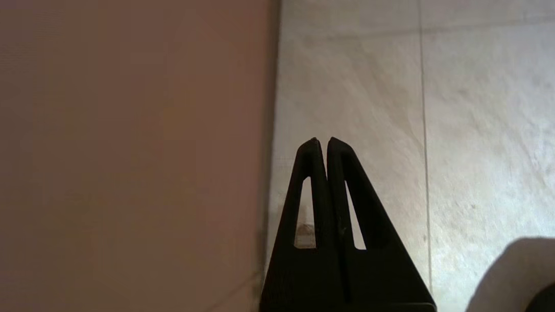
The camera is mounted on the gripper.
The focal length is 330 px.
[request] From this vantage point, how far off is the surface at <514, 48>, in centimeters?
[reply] 63.6 cm.
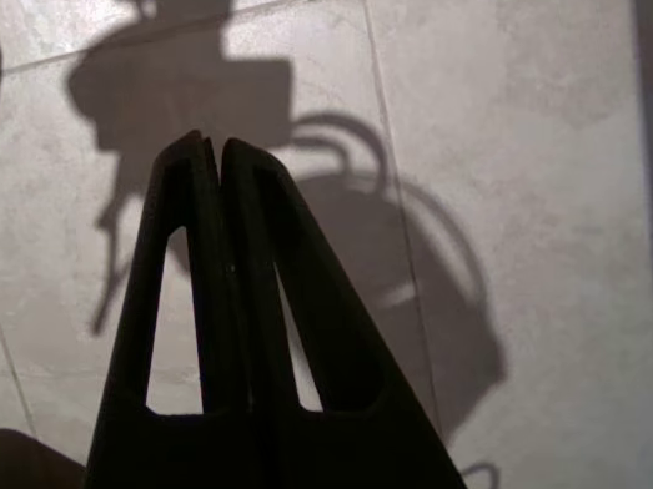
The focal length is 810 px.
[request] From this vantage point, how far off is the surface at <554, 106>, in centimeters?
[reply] 59.4 cm.
